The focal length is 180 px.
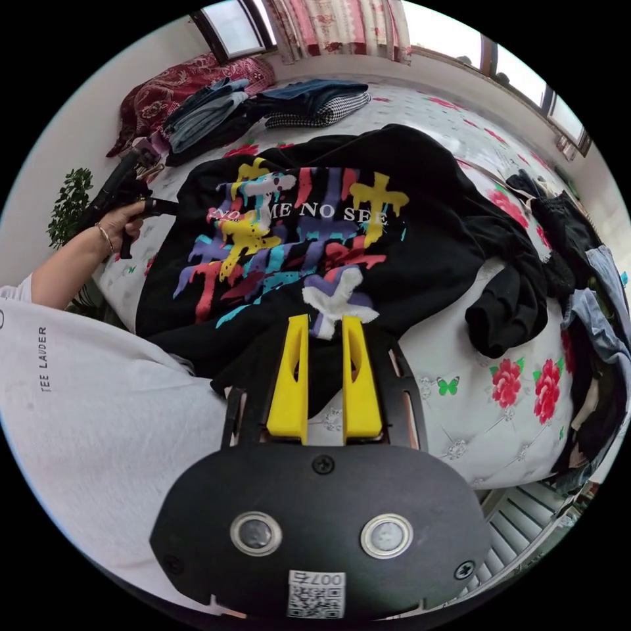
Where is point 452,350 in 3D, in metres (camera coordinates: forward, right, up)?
(0.250, 0.229, -0.048)

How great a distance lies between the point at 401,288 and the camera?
253 millimetres

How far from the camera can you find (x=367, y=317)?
255 mm

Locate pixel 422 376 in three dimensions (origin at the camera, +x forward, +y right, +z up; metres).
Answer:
(0.250, 0.171, -0.085)

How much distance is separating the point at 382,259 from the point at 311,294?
125 mm

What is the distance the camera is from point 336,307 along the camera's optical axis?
0.260 m

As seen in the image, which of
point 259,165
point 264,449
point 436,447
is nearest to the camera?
point 264,449

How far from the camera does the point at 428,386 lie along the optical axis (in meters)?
0.246

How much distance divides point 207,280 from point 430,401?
0.451 metres

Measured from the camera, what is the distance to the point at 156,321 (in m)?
0.338

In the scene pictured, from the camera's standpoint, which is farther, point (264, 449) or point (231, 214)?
point (231, 214)

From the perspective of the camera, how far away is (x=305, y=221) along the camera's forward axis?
12.08 inches

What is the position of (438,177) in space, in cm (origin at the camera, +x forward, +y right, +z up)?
(23.8, 24.1, 27.6)

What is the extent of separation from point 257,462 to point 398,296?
0.267 meters

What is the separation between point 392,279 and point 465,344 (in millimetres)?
173

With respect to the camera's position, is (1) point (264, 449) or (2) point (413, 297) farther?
(2) point (413, 297)

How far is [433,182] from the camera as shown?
249mm

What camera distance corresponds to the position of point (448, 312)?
0.263 m

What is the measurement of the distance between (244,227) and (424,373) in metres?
0.423

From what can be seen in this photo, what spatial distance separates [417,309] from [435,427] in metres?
0.194

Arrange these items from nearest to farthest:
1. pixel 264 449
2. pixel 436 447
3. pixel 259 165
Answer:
pixel 264 449, pixel 436 447, pixel 259 165

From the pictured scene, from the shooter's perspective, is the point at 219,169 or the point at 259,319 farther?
the point at 219,169

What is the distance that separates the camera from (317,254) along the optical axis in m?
0.287
